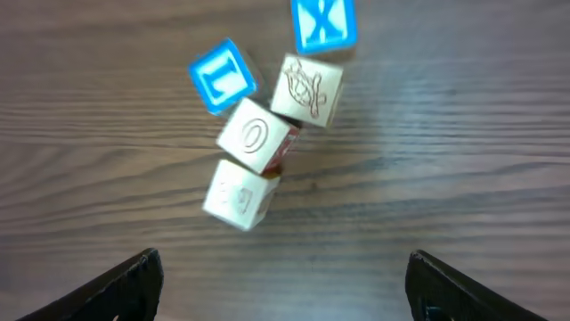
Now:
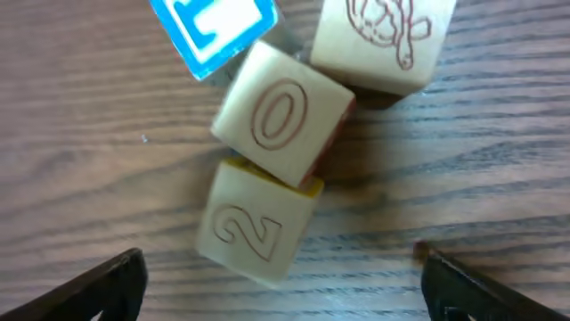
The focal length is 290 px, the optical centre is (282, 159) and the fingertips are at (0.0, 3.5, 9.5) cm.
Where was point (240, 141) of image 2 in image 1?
[232, 149]
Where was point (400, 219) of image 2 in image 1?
[323, 200]
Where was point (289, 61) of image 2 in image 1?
[259, 109]
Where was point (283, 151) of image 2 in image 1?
[255, 154]
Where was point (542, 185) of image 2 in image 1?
[400, 182]
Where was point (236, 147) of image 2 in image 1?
[230, 152]
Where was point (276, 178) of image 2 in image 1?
[250, 169]
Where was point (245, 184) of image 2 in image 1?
[234, 172]
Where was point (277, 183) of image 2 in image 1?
[251, 171]
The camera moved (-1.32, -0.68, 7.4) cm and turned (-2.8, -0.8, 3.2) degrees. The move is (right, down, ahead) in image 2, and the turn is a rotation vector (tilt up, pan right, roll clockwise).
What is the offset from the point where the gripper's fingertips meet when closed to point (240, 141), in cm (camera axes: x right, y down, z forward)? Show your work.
Match in image 1: (232, 149)
Lens distortion: small
With the camera's turn undone = (232, 149) rotated by (2.8, 0.8, -3.2) degrees = (235, 138)
Shift in x = 235 − 240 = -5 px, too small to triangulate
Estimated depth ≈ 8.1 cm
Right of the camera = (x − centre x) × depth / focal length = (240 − 282) × 8.1 / 290 = -1.2 cm
Down from the camera = (y − centre y) × depth / focal length = (141 − 159) × 8.1 / 290 = -0.5 cm
Offset = (right, down, depth) − fingertips = (-1.2, -0.5, 8.1) − (0.0, 3.5, 9.5) = (-1.2, -4.0, -1.4) cm
Between the fingers? no
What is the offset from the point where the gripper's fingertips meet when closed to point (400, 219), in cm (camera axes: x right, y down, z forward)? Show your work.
Match in image 1: (323, 200)
Lens distortion: small
With the camera's turn undone = (323, 200) rotated by (2.8, 0.8, -3.2) degrees = (329, 183)
Shift in x = 329 − 400 = -71 px
Pixels from centre = 329 − 282 = 47 px
Depth = (focal length × move right − pixels from centre × move ahead) / shift = (290 × (-1.32) − 47 × 7.4) / (-71) = (-382.8 − 347.8) / (-71) = -730.6 / (-71) = 10.3 cm
Right of the camera = (x − centre x) × depth / focal length = (400 − 282) × 10.3 / 290 = 4.2 cm
Down from the camera = (y − centre y) × depth / focal length = (219 − 159) × 10.3 / 290 = 2.1 cm
Offset = (right, down, depth) − fingertips = (4.2, 2.1, 10.3) − (0.0, 3.5, 9.5) = (4.2, -1.4, 0.8) cm
Between the fingers? maybe
